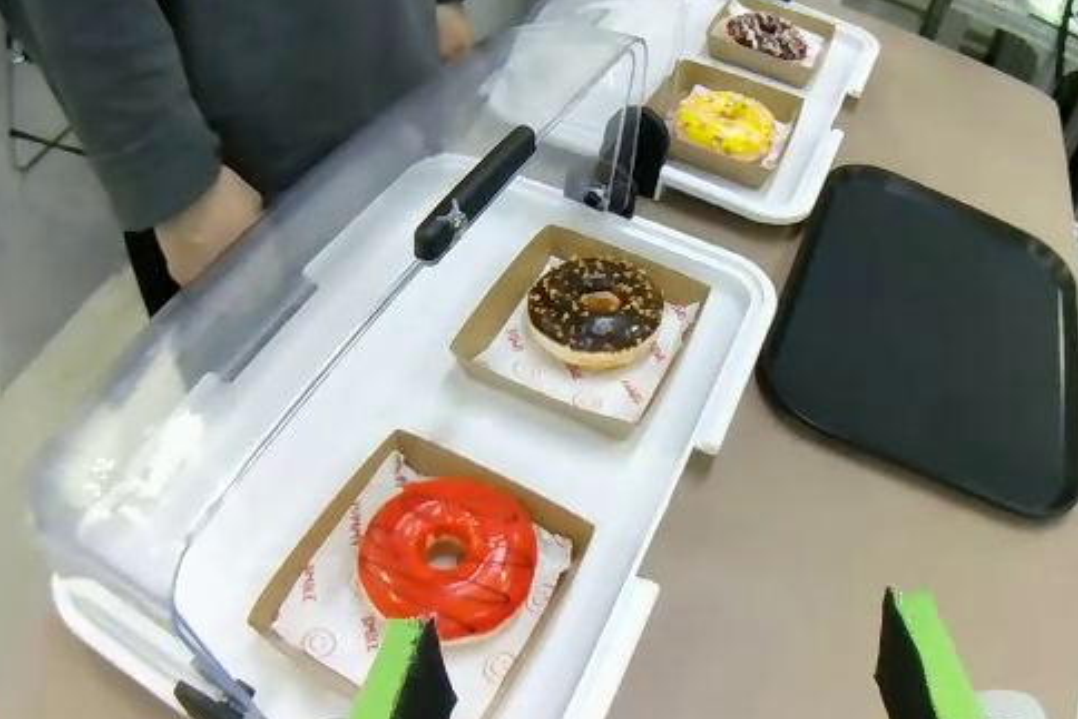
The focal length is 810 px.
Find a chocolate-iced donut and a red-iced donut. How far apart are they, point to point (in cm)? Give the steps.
Chocolate-iced donut: pixel (595, 308), depth: about 54.1 cm
Red-iced donut: pixel (455, 519), depth: about 42.0 cm
Offset in the image plane: about 14.2 cm
Depth offset = 54.1 - 42.0 = 12.1 cm
Straight-line distance = sqrt(offset in the image plane^2 + depth offset^2) = sqrt(14.2^2 + 12.1^2) = 18.7 cm
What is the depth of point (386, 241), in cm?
35.7
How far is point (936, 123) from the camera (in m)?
0.85
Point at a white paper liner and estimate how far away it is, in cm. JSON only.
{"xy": [328, 619], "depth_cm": 40.1}
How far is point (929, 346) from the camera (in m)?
0.61
